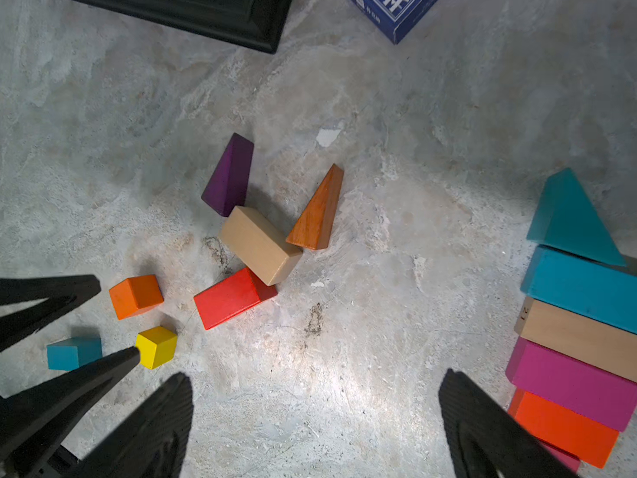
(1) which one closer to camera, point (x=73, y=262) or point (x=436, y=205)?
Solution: point (x=436, y=205)
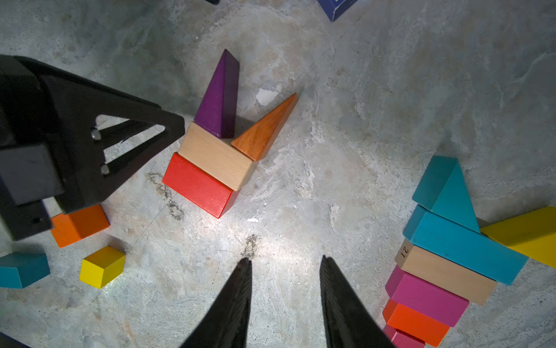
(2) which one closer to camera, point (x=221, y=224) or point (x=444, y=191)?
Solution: point (x=444, y=191)
